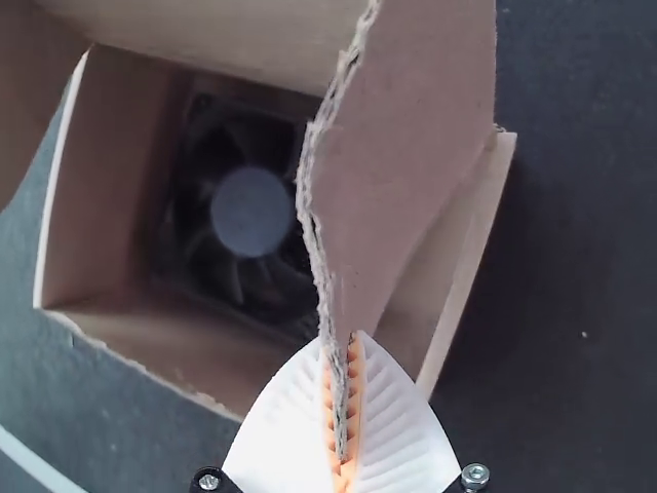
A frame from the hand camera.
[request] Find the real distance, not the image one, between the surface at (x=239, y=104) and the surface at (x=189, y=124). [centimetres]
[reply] 3.1
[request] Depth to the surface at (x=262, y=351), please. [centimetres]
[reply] 26.0
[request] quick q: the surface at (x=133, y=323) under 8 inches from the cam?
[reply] No
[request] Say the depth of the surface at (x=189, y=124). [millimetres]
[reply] 268
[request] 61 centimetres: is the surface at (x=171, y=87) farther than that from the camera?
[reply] No
